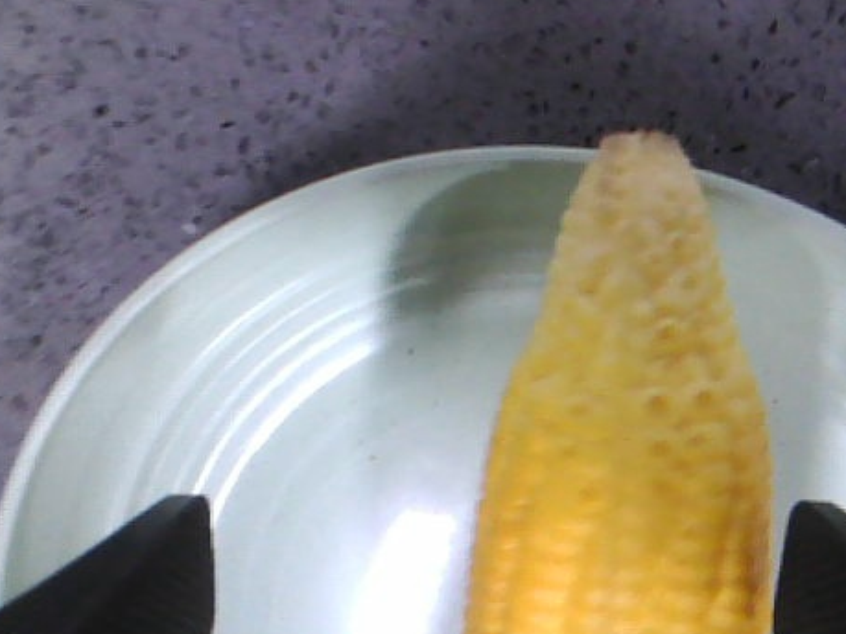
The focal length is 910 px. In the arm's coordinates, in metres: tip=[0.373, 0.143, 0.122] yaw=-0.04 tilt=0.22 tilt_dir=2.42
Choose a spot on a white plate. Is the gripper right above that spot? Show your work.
White plate: pixel (306, 371)
Going straight down, the gripper lands at: (502, 564)
Gap right in the image: about -0.042 m
Gap up in the image: about 0.013 m
Image right, in the arm's axes = (cos(yaw), sin(yaw)) = (cos(-0.04), sin(-0.04)) = (0.999, -0.040)
Image up, in the arm's axes = (-sin(yaw), cos(yaw)) = (0.040, 0.999)
Move = gap right * image right + gap up * image up = -0.042 * (0.999, -0.040) + 0.013 * (0.040, 0.999) = (-0.041, 0.015) m
Target = tip + move = (0.373, 0.143) + (-0.041, 0.015) = (0.332, 0.158) m
Distance to move = sqrt((-0.041)^2 + 0.015^2) = 0.044 m
Lined up (within 0.02 m)? 0.044 >= 0.02, so no
